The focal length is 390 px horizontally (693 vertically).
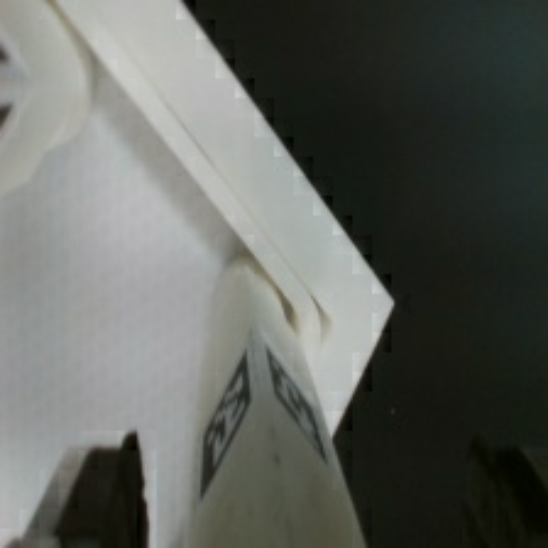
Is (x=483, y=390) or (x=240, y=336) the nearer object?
(x=240, y=336)

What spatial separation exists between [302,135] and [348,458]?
0.10 metres

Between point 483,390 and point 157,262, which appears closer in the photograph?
point 157,262

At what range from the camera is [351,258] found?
16.6 centimetres

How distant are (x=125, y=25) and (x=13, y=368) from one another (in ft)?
0.35

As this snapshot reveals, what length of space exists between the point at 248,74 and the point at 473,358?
148 mm

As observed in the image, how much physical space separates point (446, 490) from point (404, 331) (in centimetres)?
6.4

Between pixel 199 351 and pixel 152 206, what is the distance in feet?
0.15

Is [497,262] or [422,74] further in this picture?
[497,262]

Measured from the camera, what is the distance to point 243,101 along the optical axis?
0.15 m

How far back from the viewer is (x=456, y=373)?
0.21m

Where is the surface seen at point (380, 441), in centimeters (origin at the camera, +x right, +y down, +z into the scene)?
(5.6, 5.3, 21.3)

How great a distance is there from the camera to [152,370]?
7.42 inches

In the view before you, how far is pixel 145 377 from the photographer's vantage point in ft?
0.62

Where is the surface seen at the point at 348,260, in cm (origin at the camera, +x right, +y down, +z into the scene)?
(3.0, -0.2, 16.6)

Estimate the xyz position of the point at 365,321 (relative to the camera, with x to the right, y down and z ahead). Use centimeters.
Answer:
(3.9, 1.3, 17.1)

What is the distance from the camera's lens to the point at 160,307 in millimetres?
184

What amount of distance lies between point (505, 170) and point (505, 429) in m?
0.09

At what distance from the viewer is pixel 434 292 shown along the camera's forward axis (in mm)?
204

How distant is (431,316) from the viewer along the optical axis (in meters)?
0.21

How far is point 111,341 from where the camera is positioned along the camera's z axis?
18.3cm

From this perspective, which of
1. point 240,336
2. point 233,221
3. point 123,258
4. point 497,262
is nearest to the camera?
point 240,336

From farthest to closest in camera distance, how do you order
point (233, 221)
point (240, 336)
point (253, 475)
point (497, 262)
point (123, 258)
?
point (497, 262)
point (123, 258)
point (233, 221)
point (240, 336)
point (253, 475)
